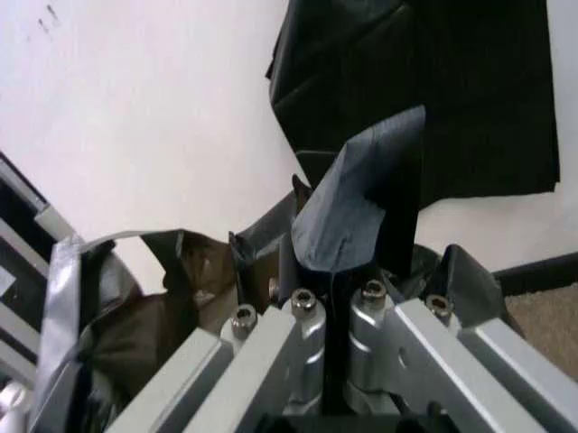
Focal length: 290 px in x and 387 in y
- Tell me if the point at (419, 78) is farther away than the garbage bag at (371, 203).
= Yes
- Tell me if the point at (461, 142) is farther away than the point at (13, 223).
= No
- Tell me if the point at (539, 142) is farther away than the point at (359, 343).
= Yes
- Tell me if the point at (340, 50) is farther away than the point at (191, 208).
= No
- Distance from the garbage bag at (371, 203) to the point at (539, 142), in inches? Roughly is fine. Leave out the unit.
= 14
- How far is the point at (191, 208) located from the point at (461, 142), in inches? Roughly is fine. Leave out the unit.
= 18
